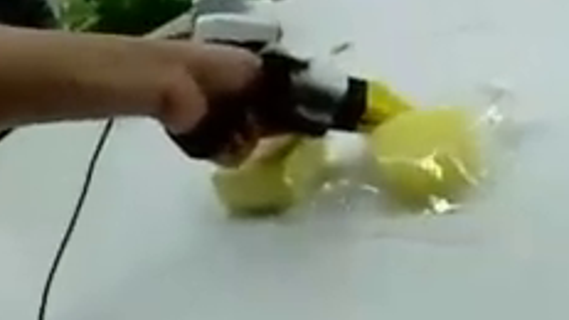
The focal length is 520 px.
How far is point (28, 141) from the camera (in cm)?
144.8
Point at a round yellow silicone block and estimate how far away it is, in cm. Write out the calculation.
Pixel: (429, 158)
Opposite edges: (378, 170), (481, 145)
Span in pixels = sqrt((481 - 378)^2 + (170 - 145)^2) = 106 px
Real span: about 7.5 cm
Depth = focal length * real span / span in pixels = 520 * 7.5 / 106 = 36.8 cm
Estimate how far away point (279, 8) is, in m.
1.338
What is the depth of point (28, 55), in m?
0.305
